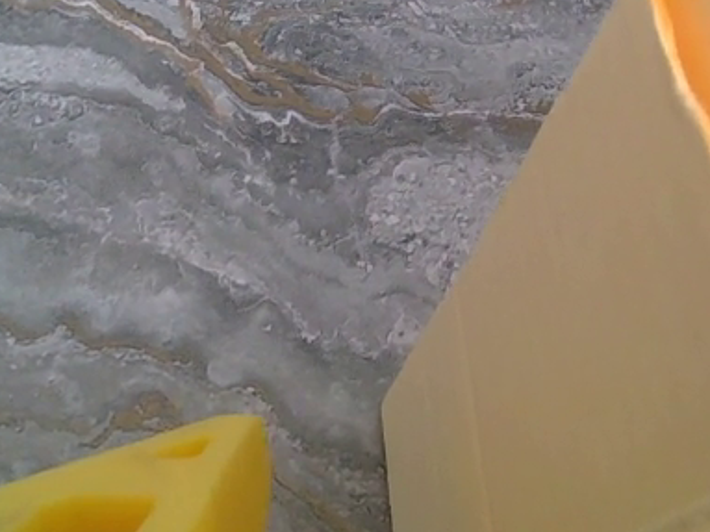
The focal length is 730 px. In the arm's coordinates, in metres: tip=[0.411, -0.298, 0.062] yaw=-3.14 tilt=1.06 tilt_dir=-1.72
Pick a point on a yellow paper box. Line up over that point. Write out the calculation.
Yellow paper box: pixel (701, 356)
Where the gripper would land: (353, 510)
Error right in the image: about 0.007 m
Error up in the image: about -0.005 m (measured in the arm's xy plane; from this camera angle, the point appears above the landing spot)
Image right, in the arm's axes = (cos(yaw), sin(yaw)) = (cos(-3.14), sin(-3.14)) = (-1.000, -0.002)
Image up, in the arm's axes = (-sin(yaw), cos(yaw)) = (0.002, -1.000)
Move = error right * image right + error up * image up = 0.007 * (-1.000, -0.002) + (-0.005) * (0.002, -1.000) = (-0.007, 0.005) m
New position = tip + move = (0.411, -0.298) + (-0.007, 0.005) = (0.404, -0.293) m
Distance to move = sqrt((-0.007)^2 + 0.005^2) = 0.009 m
Already lined up (within 0.02 m)? 0.009 < 0.02, so yes
